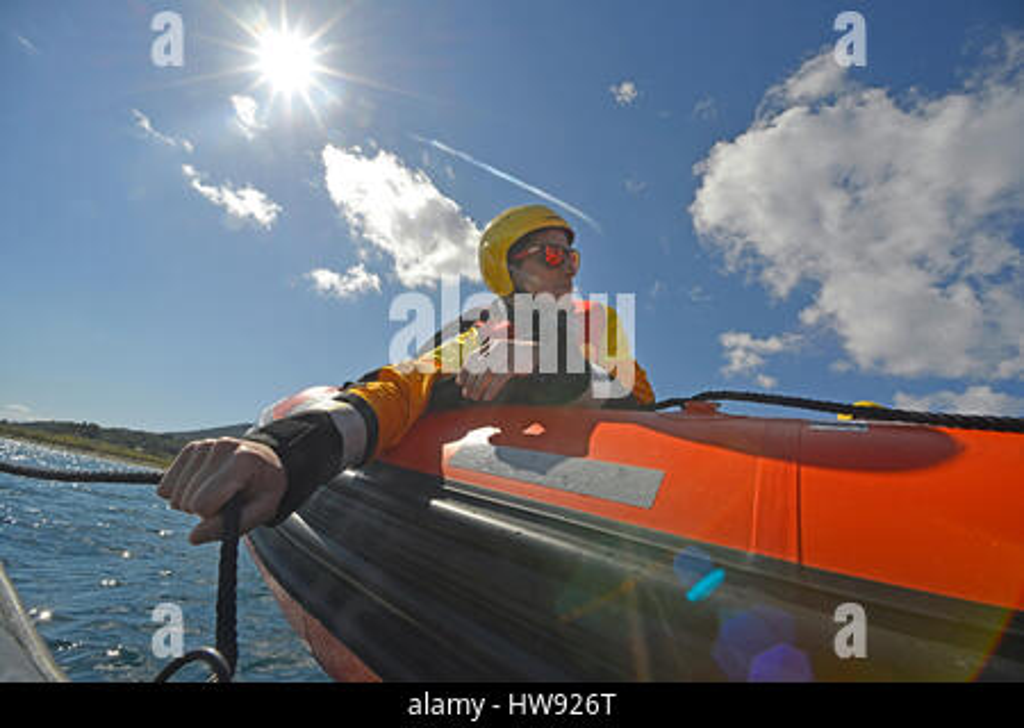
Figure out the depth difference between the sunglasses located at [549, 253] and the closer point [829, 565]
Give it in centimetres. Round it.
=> approx. 72 centimetres
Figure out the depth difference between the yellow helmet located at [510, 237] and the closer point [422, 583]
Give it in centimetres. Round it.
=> approx. 57 centimetres
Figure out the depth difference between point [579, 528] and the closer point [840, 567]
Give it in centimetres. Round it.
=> approx. 11 centimetres
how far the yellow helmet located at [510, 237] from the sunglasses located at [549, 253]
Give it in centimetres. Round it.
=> approx. 11 centimetres
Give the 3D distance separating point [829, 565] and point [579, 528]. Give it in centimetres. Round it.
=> approx. 28 centimetres
